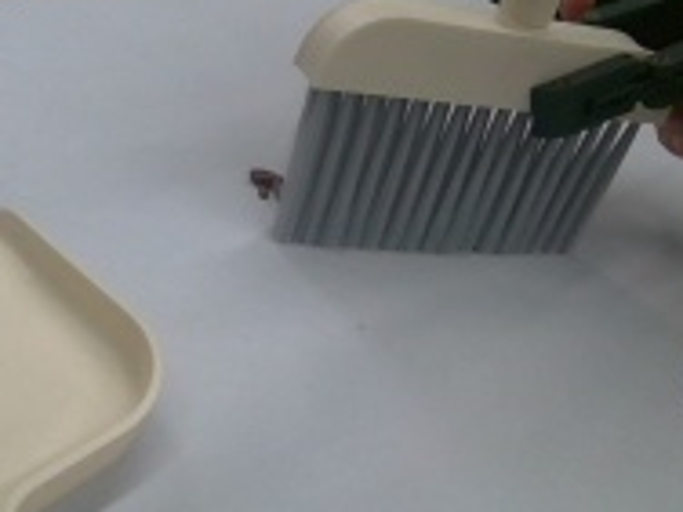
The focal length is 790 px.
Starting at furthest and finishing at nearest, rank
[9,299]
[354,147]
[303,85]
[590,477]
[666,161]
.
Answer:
[666,161] > [303,85] > [354,147] > [590,477] > [9,299]

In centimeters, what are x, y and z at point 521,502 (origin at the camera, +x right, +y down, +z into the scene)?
(5.4, 7.6, 25.3)

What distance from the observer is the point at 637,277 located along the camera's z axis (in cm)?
38.7

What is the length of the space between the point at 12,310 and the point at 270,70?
25.1 centimetres

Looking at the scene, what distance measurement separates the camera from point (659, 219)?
443 millimetres

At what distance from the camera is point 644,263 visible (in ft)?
1.31

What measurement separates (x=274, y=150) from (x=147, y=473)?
0.649 feet

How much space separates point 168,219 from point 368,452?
0.400 feet

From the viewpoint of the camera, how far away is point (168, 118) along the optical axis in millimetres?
370

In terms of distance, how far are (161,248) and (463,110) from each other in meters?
0.13

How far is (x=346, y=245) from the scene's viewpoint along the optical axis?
329mm

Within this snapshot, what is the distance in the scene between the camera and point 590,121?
1.035 feet

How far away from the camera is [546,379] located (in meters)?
0.30

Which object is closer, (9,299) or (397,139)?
(9,299)

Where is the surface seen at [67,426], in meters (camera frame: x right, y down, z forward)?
(-0.077, 0.048, 0.212)

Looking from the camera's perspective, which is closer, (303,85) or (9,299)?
(9,299)

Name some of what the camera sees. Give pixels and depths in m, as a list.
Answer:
- small dark red scrap (263, 183): 0.346 m

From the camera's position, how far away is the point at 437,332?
306 millimetres
